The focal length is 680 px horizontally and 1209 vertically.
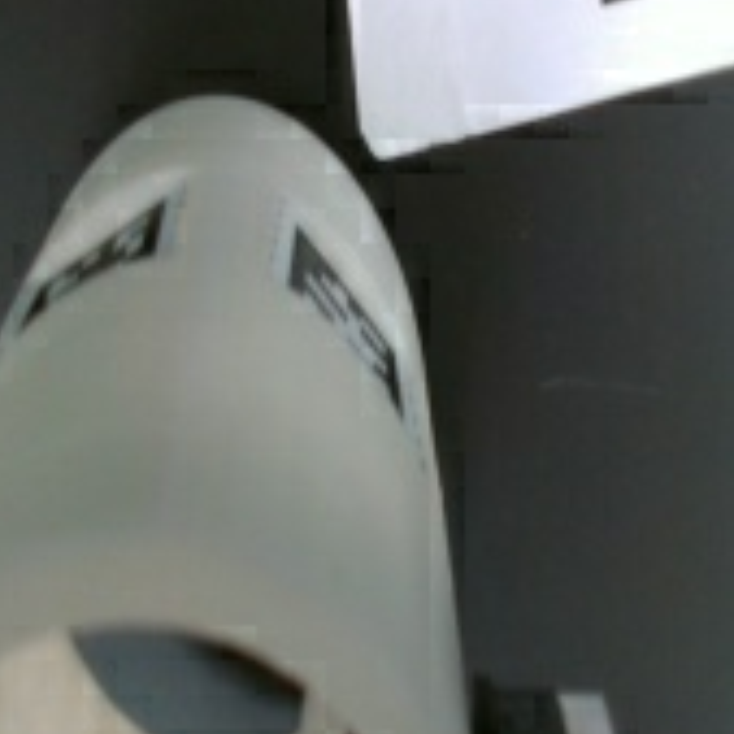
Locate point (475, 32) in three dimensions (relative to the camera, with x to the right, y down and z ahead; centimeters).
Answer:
(2.3, -4.0, 14.4)

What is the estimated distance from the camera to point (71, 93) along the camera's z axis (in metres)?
0.153

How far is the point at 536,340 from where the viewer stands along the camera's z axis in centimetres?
15.3

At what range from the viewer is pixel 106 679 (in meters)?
0.154

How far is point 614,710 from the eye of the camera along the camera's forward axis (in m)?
0.163

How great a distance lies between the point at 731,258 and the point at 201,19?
119 mm

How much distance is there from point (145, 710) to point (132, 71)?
0.263ft

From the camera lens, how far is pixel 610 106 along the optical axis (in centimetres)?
14.5

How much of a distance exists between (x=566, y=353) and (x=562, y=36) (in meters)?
0.039

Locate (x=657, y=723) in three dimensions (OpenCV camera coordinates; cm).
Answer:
(7.0, 4.8, 16.3)

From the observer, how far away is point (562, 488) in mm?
157

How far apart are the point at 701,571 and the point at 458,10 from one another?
0.301ft

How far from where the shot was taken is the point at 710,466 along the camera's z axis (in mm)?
154

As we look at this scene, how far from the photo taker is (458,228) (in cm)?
15.1

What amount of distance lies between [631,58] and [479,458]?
0.059 meters

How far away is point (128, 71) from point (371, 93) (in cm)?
5.2

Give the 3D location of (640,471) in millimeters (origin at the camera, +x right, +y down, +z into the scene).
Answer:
(63, 13, 155)

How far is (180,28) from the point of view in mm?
149
